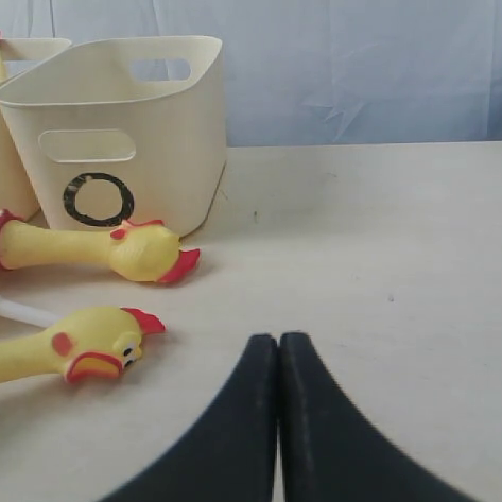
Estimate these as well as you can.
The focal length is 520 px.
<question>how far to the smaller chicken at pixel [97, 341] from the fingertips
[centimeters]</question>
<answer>25.3</answer>
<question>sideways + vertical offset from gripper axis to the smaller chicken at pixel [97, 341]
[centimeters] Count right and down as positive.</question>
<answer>[-11.5, 11.3]</answer>
